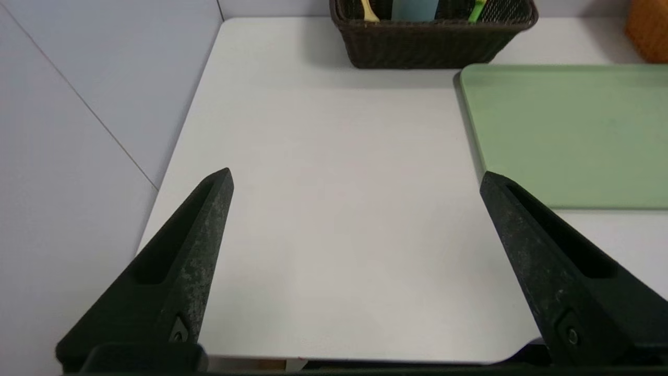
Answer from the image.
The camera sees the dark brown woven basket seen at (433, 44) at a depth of 49.8 centimeters.
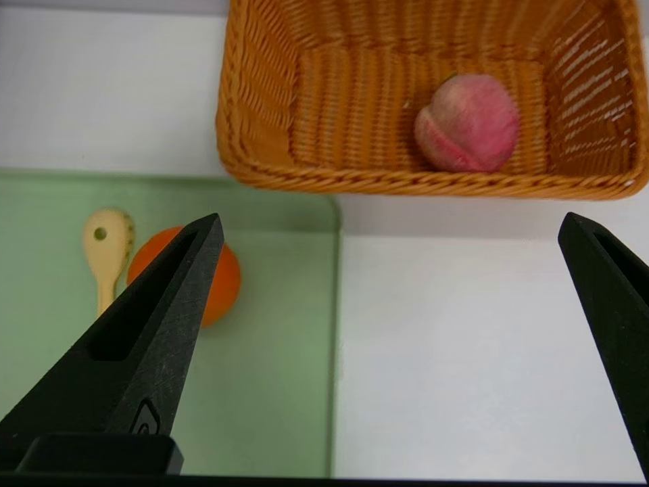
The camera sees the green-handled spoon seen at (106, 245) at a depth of 34.6 centimeters.
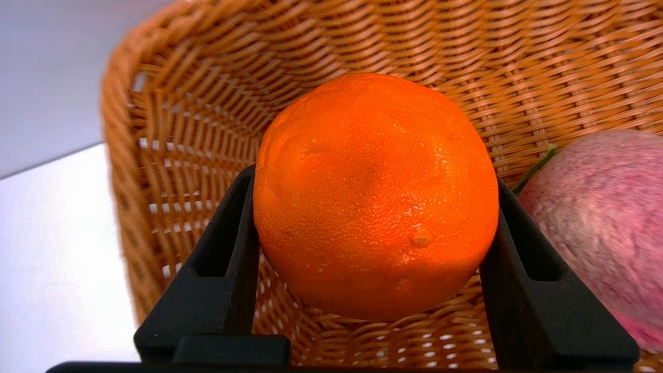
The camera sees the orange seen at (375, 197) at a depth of 7.0 centimeters.
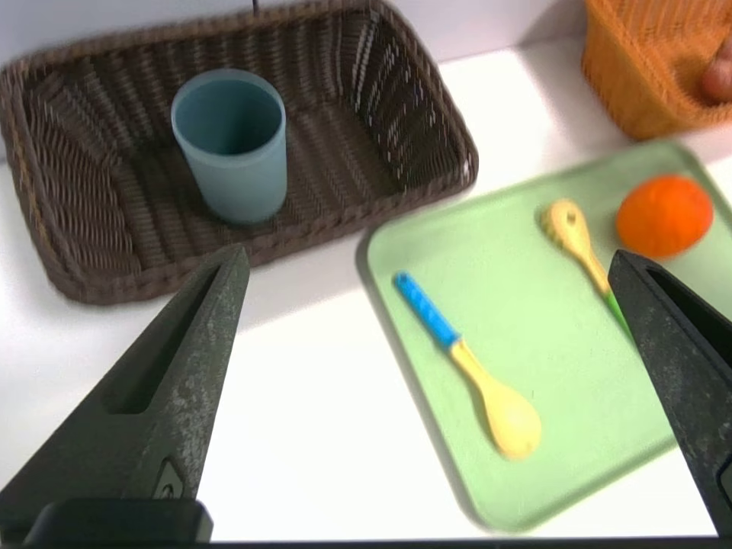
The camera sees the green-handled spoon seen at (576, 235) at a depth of 44.3 centimeters.
